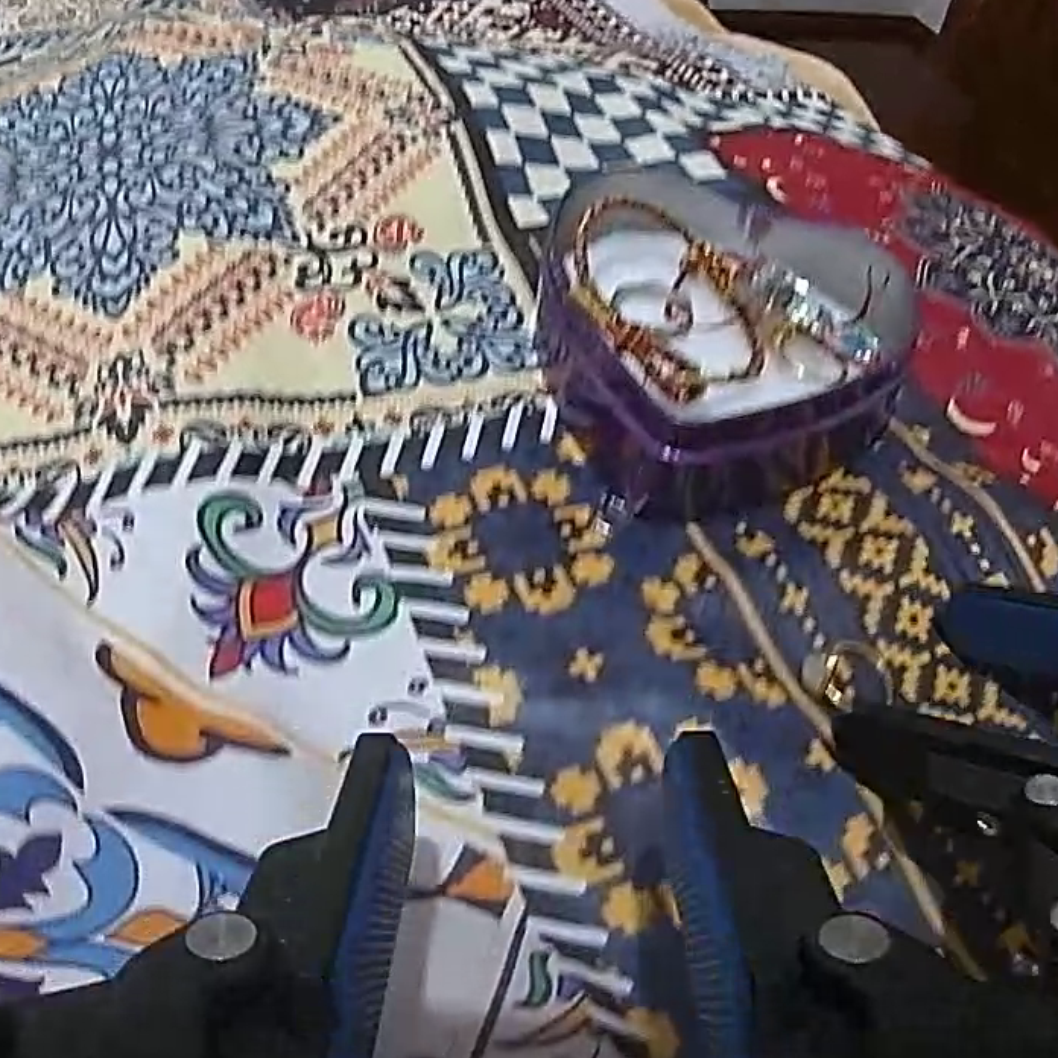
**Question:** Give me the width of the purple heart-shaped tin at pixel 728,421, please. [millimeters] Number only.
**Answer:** 90

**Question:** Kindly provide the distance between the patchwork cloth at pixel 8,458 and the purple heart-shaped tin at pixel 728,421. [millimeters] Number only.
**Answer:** 163

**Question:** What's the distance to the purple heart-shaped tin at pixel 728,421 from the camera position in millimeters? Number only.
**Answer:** 195

